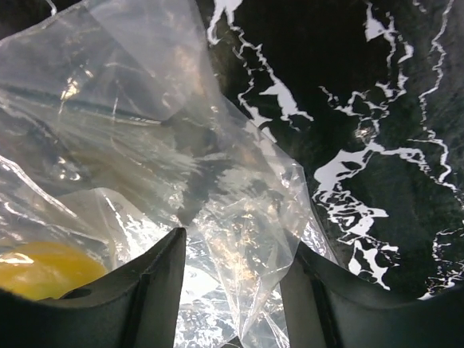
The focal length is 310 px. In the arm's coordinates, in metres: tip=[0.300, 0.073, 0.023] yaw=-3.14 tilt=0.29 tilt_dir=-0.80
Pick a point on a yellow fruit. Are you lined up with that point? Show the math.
Yellow fruit: at (40, 270)
Where the gripper would land: (235, 215)
Offset right in the image: about -0.071 m
Offset up in the image: about 0.005 m (measured parallel to the ground, though from here the point appears below the landing spot)
Image right, in the arm's axes = (cos(yaw), sin(yaw)) = (cos(-3.14), sin(-3.14)) = (-1.000, -0.002)
Image up, in the arm's axes = (-sin(yaw), cos(yaw)) = (0.002, -1.000)
Move = offset right * image right + offset up * image up = -0.071 * (-1.000, -0.002) + 0.005 * (0.002, -1.000) = (0.071, -0.005) m
New position = tip + move = (0.300, 0.073) + (0.071, -0.005) = (0.371, 0.068) m
Length of the move = sqrt(0.071^2 + (-0.005)^2) = 0.071 m
Lined up (within 0.02 m)? 0.071 >= 0.02, so no
